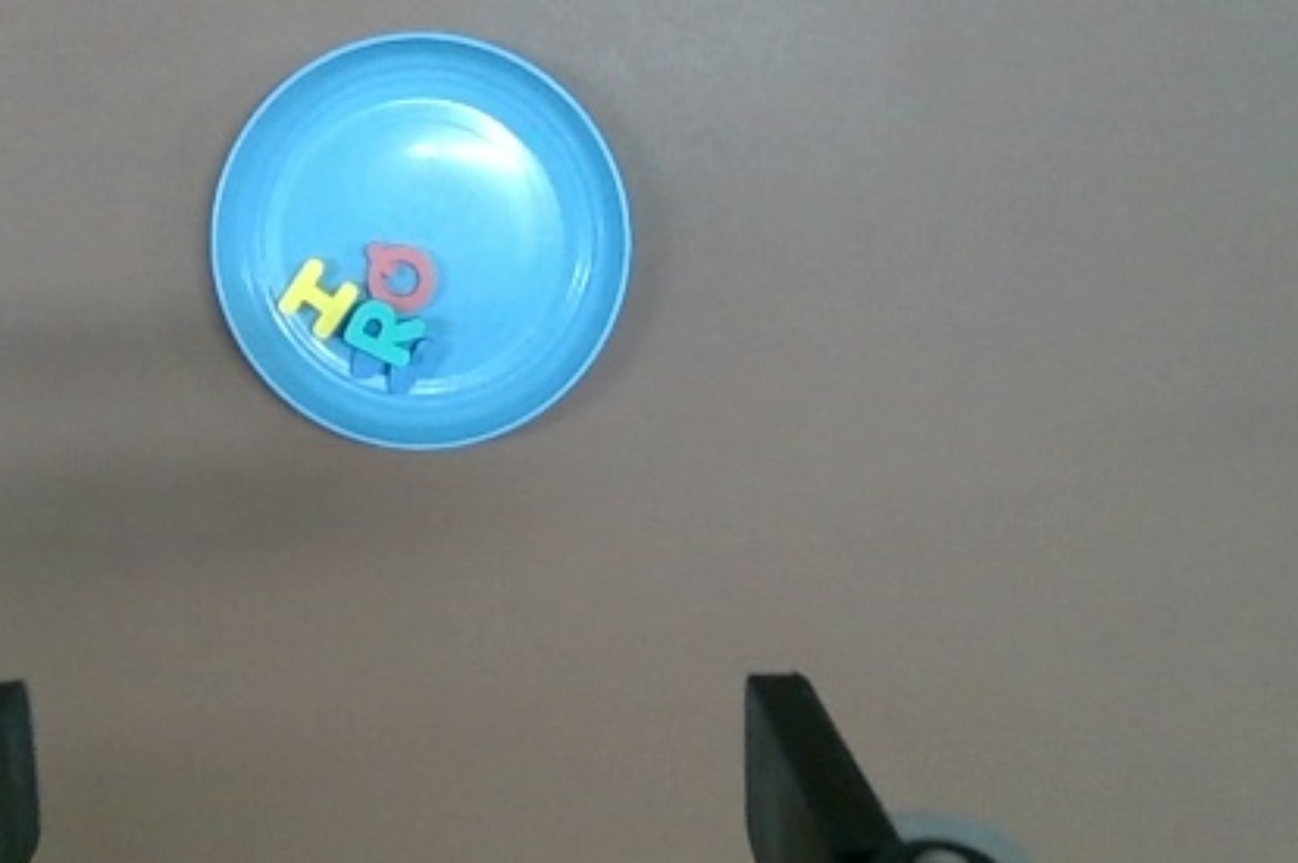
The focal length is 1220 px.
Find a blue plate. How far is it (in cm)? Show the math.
Pixel: (420, 232)
Edge pixels: (214, 242), (630, 242)
Apparent span = 630 - 214 = 416 px
Physical span ~ 19.7 cm
Depth = focal length * physical span / apparent span = 1220 * 19.7 / 416 = 57.8 cm
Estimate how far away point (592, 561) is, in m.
0.610
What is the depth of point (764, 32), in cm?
58.8
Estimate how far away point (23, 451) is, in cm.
60.0
